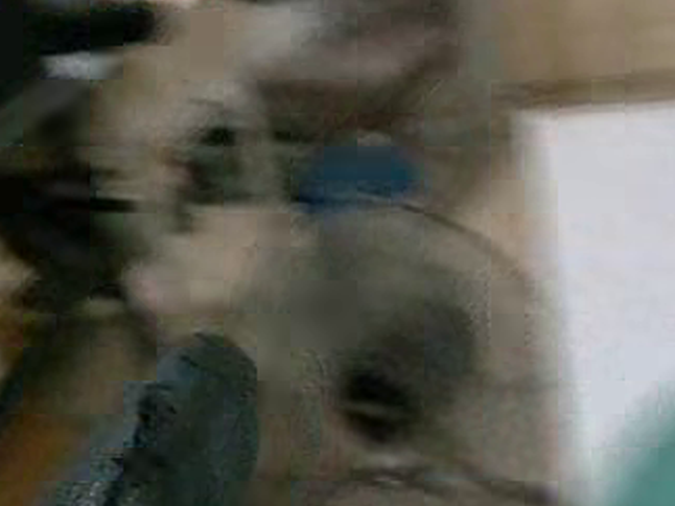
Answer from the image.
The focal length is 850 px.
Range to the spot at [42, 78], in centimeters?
Close to 92.9 cm.
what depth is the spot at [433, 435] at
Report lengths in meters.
I'd say 0.933 m.
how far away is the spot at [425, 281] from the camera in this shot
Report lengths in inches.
Close to 36.9 in.
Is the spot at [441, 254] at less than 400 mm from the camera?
no
